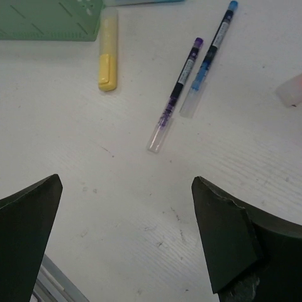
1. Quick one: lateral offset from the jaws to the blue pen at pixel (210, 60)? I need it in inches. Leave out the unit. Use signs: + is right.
3.4
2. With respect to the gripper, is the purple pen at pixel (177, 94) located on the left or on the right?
right
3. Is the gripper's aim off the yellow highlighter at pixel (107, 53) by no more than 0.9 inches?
No
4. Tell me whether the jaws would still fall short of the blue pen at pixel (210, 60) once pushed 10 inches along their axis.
No
